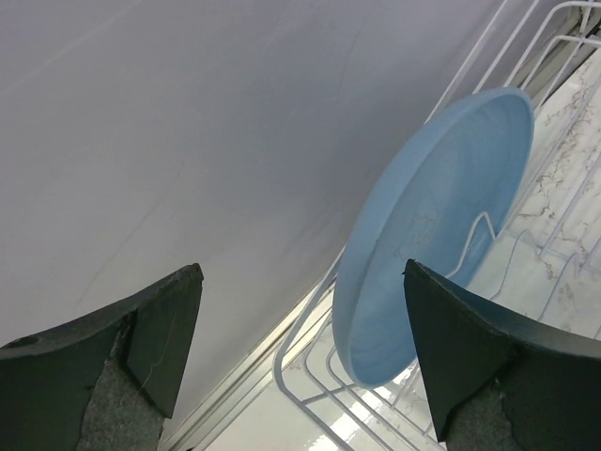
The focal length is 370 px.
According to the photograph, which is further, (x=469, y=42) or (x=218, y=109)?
(x=469, y=42)

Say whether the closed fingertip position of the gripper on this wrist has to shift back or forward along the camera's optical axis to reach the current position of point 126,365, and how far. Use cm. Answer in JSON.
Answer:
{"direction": "back", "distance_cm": 6.2}

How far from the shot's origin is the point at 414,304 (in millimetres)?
135

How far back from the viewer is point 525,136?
0.236m

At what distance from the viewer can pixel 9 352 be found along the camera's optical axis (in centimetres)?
6.4

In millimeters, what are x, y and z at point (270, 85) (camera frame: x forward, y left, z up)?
(196, 19, 75)

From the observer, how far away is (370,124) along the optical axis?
27.4cm

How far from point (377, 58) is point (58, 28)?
0.572 ft

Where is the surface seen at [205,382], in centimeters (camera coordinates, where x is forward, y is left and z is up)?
(38.0, 10.5, -16.2)

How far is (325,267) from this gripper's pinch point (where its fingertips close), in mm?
236

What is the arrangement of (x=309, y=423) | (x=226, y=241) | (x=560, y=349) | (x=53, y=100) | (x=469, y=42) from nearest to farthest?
(x=560, y=349) → (x=53, y=100) → (x=226, y=241) → (x=469, y=42) → (x=309, y=423)

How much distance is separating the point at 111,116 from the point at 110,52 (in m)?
0.026

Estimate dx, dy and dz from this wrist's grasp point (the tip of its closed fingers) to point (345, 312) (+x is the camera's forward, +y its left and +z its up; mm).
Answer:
(26, -20, -22)

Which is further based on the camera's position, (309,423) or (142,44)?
(309,423)

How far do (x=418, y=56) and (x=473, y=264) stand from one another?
0.163 metres

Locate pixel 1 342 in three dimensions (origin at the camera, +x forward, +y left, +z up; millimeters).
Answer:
(194, 162, -62)

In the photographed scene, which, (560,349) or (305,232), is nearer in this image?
(560,349)

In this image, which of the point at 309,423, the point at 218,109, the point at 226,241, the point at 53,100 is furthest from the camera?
the point at 309,423

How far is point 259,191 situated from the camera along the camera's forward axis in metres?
0.246

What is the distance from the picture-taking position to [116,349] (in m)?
0.083

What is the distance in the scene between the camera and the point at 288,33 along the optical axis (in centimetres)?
18.1

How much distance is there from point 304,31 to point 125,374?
17.2cm

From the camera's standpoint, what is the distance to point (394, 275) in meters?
0.240

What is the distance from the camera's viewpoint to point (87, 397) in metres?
0.072

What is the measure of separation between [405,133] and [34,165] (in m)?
0.261

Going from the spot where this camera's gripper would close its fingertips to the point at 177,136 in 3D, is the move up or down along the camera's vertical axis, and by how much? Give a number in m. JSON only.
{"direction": "up", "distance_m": 0.063}

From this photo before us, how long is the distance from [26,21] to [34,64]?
14 millimetres
